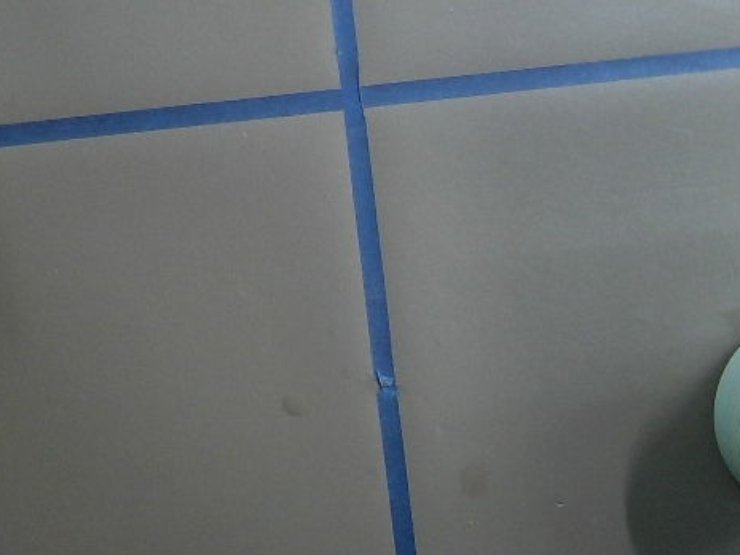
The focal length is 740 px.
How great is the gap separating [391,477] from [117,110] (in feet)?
0.69

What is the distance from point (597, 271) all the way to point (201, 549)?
0.746ft

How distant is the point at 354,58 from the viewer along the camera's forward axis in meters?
0.35

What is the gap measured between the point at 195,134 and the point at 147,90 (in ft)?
0.10

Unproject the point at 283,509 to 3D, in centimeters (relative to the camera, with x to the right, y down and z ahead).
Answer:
(-4.1, 10.9, 34.3)

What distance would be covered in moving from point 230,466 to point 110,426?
0.06 m

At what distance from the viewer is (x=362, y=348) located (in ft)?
1.13

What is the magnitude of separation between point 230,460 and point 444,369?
10.9 cm

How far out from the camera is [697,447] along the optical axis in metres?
0.35

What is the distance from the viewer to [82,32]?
1.109 ft

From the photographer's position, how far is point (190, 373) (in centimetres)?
34.1

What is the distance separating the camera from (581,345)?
1.155 ft

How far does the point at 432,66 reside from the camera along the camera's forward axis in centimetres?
34.8

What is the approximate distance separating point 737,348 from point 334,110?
0.22m

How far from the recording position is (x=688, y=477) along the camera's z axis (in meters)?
0.35

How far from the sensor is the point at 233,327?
0.34 meters

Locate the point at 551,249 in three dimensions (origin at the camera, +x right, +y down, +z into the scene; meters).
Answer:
(0.085, -0.013, 0.351)

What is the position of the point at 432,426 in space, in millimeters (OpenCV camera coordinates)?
(30, 71, 348)
